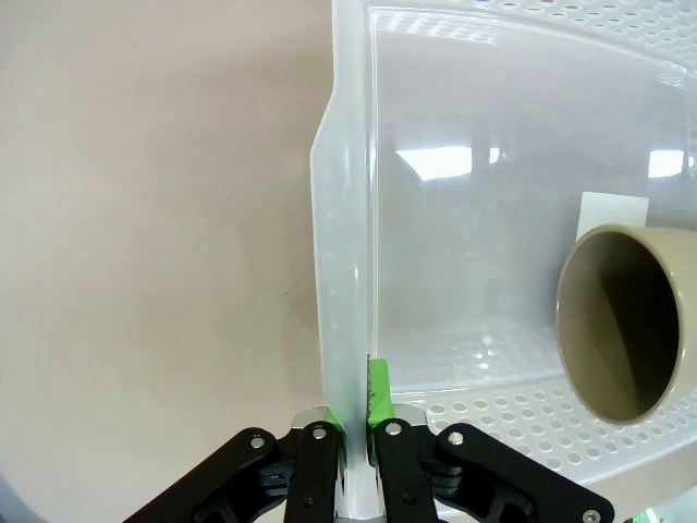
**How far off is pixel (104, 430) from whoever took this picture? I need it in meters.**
0.234 m

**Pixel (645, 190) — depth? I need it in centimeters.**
17.1 cm

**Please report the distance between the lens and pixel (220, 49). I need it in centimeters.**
15.0 cm

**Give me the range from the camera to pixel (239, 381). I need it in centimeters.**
21.2 cm

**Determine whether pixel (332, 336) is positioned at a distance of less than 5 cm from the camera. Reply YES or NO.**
NO

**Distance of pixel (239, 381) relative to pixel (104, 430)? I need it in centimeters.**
13.2 cm

